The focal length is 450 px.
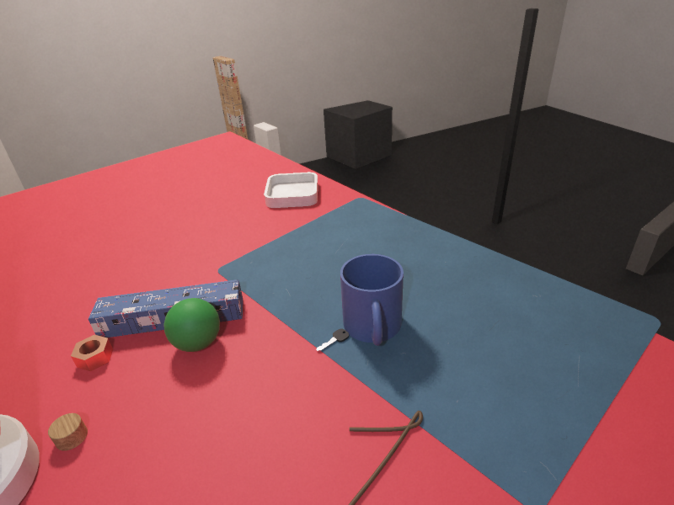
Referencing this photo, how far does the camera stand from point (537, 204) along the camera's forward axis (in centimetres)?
270.0

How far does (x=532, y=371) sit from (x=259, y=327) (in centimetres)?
34.1

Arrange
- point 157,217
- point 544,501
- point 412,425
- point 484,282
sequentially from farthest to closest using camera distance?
point 157,217 → point 484,282 → point 412,425 → point 544,501

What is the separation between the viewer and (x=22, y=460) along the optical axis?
0.42 m

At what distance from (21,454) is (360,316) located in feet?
1.20

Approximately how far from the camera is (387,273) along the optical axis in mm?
590

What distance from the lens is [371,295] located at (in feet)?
1.72

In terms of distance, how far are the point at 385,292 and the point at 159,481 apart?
30.0 centimetres

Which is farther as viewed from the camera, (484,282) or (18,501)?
(484,282)

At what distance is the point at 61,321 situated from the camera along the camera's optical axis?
0.63 m

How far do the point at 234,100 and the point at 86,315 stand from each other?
89.67 inches

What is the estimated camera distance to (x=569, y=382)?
1.645 feet

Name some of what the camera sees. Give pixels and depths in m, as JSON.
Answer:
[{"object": "ball", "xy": [191, 325], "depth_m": 0.533}, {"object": "cylinder", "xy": [67, 432], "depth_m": 0.458}, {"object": "mug", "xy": [370, 300], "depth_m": 0.529}]

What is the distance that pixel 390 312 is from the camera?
21.52 inches

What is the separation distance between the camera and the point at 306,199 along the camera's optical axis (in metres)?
0.87

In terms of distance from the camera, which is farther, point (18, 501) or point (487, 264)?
point (487, 264)

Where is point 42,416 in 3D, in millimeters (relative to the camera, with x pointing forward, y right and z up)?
(502, -328, -183)

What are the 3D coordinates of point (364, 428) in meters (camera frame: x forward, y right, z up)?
(0.462, 0.028, -0.181)
